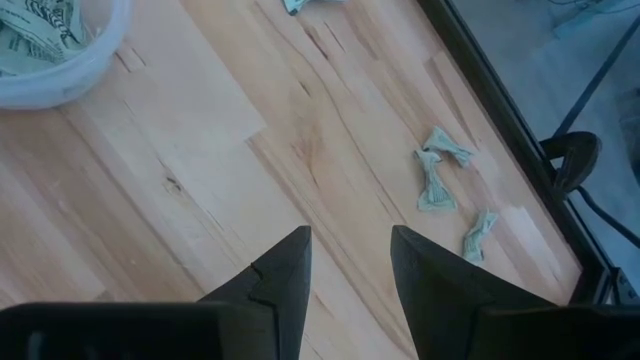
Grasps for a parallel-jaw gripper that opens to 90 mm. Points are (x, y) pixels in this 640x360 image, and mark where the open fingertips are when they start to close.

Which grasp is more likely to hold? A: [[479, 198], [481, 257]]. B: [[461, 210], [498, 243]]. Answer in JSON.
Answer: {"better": "B", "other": "slips"}

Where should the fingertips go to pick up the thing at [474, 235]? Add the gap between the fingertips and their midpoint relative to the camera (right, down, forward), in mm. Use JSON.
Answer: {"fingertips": [[470, 265], [486, 203]], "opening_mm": 65, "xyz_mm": [146, 47, 298]}

